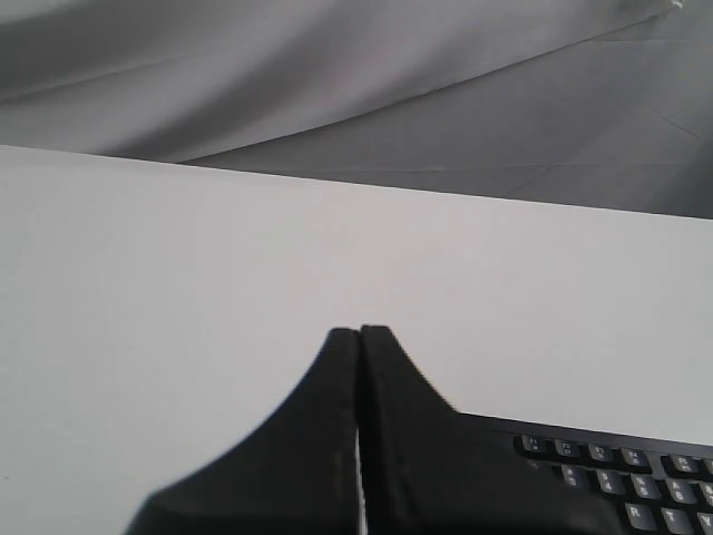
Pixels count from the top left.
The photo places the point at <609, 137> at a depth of 103.5 cm.
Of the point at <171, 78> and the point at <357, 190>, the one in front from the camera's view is the point at <357, 190>.
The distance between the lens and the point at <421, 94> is 100.6 cm.
